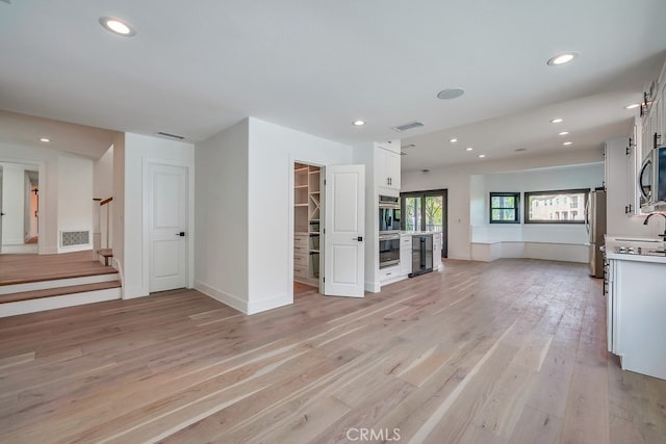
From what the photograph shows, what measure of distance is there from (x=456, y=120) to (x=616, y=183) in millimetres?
4018

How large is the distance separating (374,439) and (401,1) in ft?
8.27

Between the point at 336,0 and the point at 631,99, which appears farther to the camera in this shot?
the point at 631,99

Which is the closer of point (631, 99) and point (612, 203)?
point (631, 99)

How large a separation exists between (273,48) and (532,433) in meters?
3.02

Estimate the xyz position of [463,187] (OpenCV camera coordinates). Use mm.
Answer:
(3777, -993, 8188)

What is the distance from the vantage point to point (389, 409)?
5.96 feet

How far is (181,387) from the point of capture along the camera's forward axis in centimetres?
206

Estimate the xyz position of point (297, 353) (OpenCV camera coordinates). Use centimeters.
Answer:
(-33, 119, 257)

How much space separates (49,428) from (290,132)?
3.62m

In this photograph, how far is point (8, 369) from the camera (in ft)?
7.52

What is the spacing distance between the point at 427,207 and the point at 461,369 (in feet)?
24.1

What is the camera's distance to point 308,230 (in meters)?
5.47

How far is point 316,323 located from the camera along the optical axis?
3.28m

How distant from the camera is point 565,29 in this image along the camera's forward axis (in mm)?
1905

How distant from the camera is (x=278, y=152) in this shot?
3.92 m

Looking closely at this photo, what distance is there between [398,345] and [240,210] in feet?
8.19

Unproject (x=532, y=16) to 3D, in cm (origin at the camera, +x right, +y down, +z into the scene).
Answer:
(126, -130, 178)

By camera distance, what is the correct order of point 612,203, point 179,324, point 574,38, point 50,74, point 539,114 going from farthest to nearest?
point 612,203
point 539,114
point 179,324
point 50,74
point 574,38

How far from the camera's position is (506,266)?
707cm

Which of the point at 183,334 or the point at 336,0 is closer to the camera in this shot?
the point at 336,0

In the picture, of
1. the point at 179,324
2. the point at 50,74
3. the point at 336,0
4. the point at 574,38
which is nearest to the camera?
the point at 336,0

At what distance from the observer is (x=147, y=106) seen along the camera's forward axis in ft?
10.6
